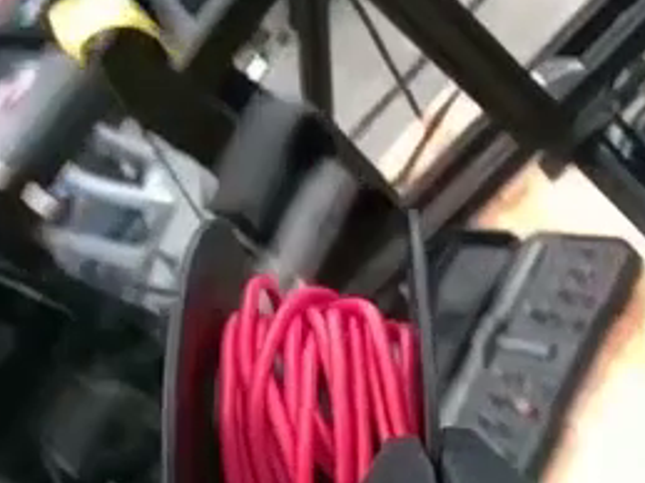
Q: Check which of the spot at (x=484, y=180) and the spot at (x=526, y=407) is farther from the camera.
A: spot at (x=484, y=180)
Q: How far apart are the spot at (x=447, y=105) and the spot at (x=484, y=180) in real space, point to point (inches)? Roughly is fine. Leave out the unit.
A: 5
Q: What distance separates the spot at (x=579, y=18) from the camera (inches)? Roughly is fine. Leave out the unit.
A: 25
